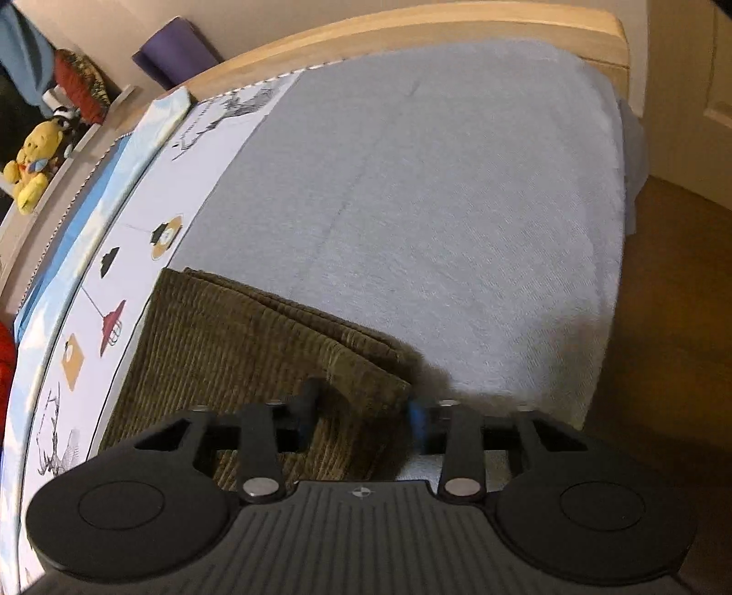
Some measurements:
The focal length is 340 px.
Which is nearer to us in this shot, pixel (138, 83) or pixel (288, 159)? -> Pixel (288, 159).
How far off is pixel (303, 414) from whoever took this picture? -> 0.099 meters.
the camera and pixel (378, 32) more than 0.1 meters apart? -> Yes.
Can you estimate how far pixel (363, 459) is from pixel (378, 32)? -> 0.449 meters.
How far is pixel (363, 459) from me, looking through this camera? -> 0.134 meters.
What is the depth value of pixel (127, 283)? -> 0.360 meters.
